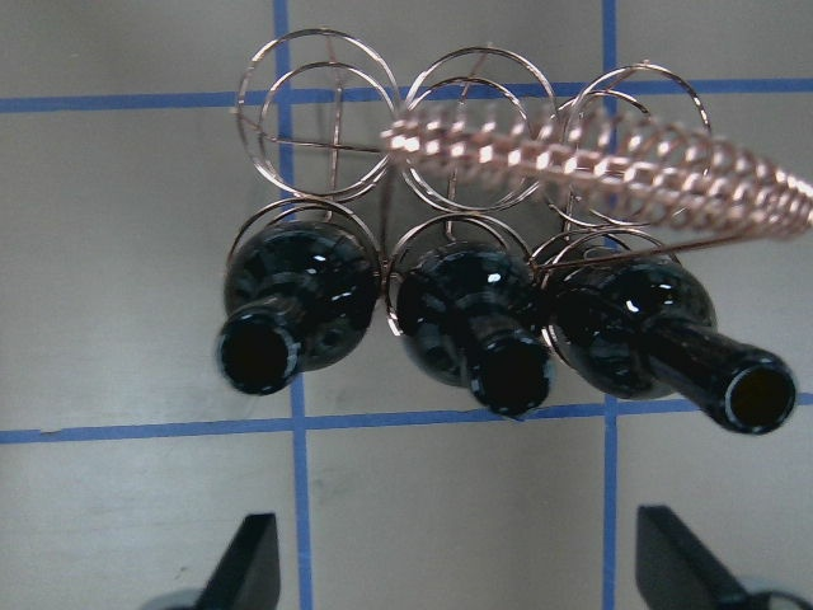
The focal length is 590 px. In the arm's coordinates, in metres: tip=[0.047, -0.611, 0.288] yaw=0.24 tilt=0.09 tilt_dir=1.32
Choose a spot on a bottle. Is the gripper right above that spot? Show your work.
Bottle: pixel (300, 291)
Going straight down, the gripper lands at: (409, 370)
Offset right in the image ≈ -0.048 m
Offset up in the image ≈ 0.061 m
Image right, in the arm's axes = (cos(yaw), sin(yaw)) = (cos(0.24), sin(0.24)) = (0.971, 0.238)
Image up, in the arm's axes = (-sin(yaw), cos(yaw)) = (-0.238, 0.971)
Move = offset right * image right + offset up * image up = -0.048 * (0.971, 0.238) + 0.061 * (-0.238, 0.971) = (-0.061, 0.048) m
Goal = tip + move = (0.047, -0.611) + (-0.061, 0.048) = (-0.014, -0.563) m
Length of the move = sqrt((-0.061)^2 + 0.048^2) = 0.078 m
Lined up (within 0.02 m)? 0.078 >= 0.02, so no
